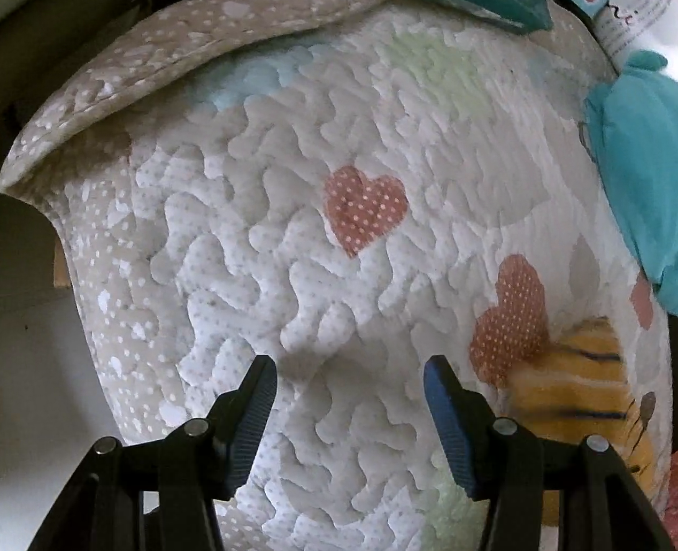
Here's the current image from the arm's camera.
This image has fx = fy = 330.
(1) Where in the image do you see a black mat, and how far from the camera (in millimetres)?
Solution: black mat not found
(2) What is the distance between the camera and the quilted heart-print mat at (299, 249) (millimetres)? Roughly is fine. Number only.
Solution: 138
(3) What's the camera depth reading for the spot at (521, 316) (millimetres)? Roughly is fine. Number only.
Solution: 188
